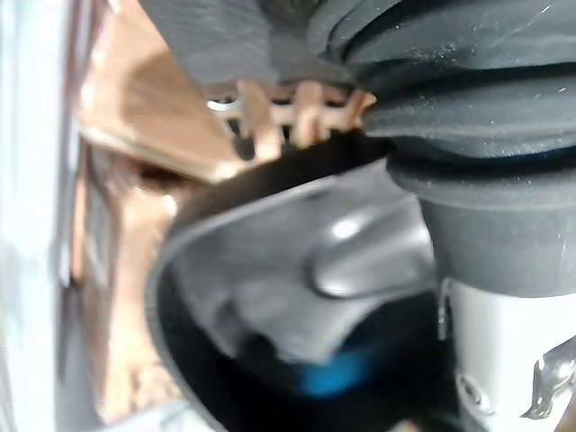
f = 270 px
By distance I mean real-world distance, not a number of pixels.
how far apart the spot at pixel (475, 414) and the spot at pixel (438, 225)
Tell me briefly. -> roughly 51 millimeters
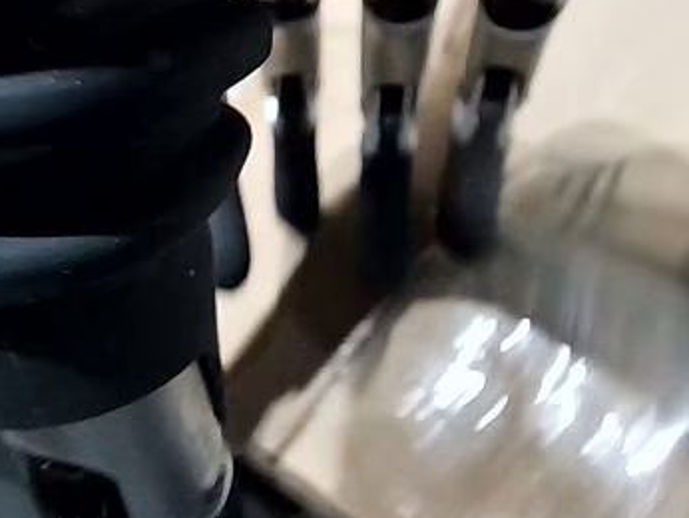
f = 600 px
how far apart the spot at pixel (315, 192) and the spot at pixel (478, 164)
Tell me briefly. -> roughly 48 millimeters
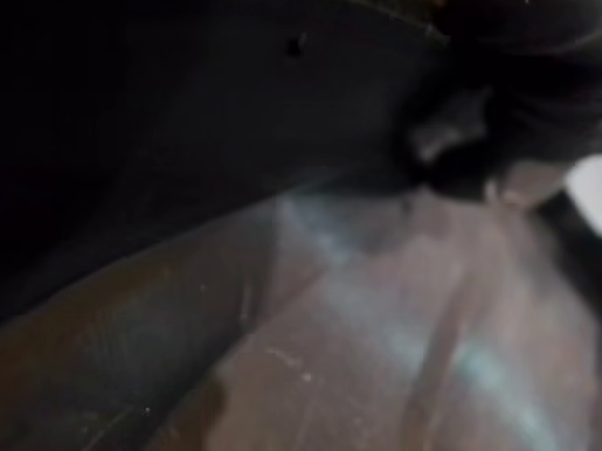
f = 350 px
how far apart the spot at pixel (233, 334) and the spot at pixel (135, 271)
Tell me briefly. -> roughly 23 millimeters
